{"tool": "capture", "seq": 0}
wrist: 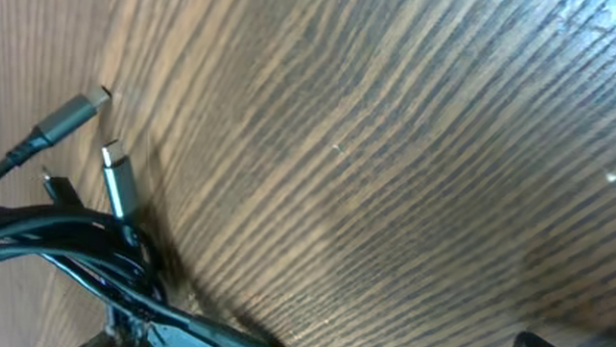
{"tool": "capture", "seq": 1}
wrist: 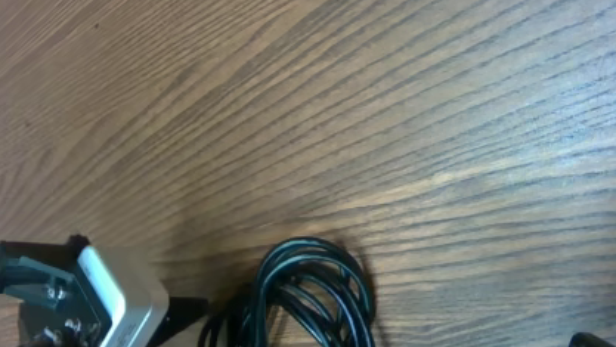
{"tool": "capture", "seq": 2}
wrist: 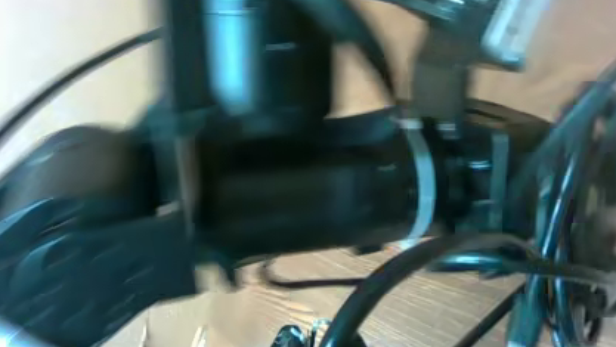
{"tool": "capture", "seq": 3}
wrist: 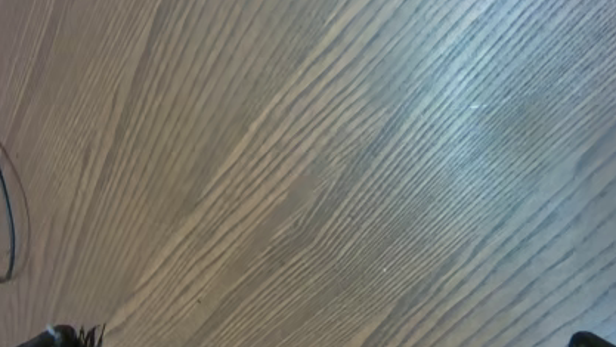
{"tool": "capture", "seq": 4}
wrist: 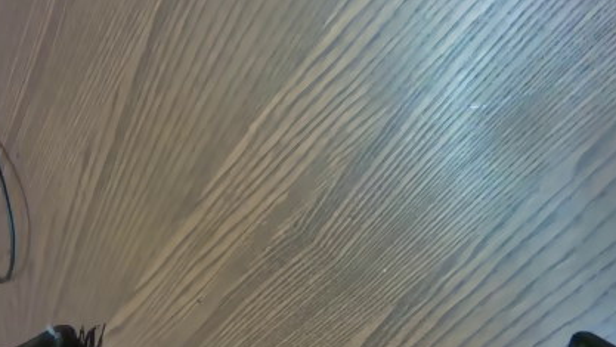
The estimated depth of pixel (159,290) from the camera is 45 centimeters.
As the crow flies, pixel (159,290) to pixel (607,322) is 36 centimeters.
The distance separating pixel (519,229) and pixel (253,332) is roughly 23 centimeters.
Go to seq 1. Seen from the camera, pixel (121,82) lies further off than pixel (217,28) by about 6 centimeters.
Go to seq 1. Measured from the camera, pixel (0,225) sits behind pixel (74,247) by 27 centimeters.
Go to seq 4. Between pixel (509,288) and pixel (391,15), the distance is 18 centimeters.
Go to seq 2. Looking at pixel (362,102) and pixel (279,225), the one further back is pixel (362,102).
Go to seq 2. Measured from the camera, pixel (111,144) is 19 centimeters away.
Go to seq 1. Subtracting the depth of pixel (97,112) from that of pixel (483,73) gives -17 centimeters.
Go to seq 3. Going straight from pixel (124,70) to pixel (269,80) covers 14 centimeters.
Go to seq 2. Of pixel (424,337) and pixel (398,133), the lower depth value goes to pixel (398,133).
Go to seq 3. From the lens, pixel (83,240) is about 49 centimeters away.
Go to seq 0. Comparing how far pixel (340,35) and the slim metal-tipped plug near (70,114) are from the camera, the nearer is pixel (340,35).
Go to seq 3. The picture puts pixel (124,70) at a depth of 41 centimeters.
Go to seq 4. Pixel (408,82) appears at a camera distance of 29 centimeters.
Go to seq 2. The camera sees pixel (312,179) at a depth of 19 centimeters.
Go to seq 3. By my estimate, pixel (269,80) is 34 centimeters from the camera.
